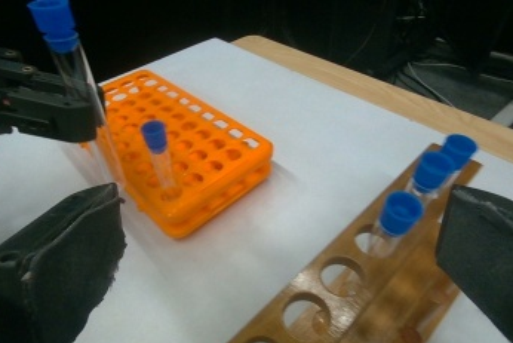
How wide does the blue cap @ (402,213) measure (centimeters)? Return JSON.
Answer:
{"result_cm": 2.0}
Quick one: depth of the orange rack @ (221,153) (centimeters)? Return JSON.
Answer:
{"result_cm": 29.9}
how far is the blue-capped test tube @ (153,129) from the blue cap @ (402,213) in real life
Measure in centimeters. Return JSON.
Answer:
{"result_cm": 15.8}
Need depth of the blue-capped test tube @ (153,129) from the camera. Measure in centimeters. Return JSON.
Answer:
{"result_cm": 21.6}
